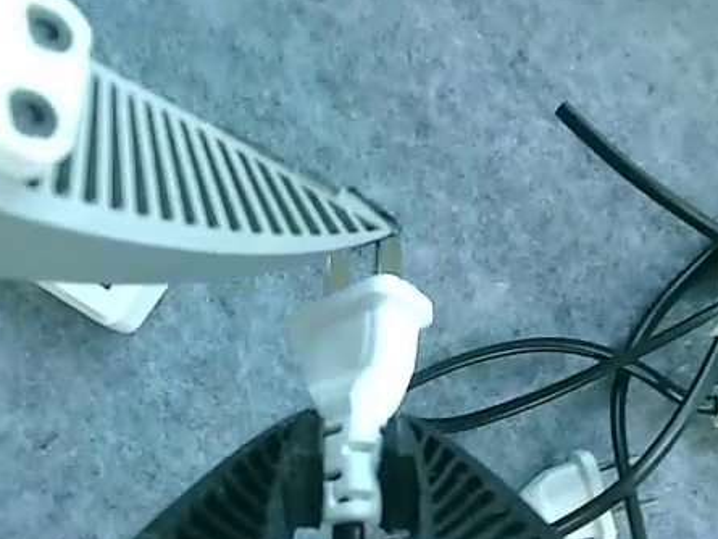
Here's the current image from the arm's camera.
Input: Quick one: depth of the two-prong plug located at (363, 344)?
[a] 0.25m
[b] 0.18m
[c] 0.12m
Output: c
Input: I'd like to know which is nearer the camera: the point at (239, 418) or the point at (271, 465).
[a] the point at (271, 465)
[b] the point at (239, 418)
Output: a
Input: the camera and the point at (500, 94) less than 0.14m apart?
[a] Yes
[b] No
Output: b
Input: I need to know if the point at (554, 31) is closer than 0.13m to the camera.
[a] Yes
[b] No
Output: b
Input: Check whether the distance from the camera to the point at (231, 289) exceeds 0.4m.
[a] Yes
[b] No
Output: b
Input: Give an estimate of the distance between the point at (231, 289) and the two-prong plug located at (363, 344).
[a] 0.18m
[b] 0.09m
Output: b
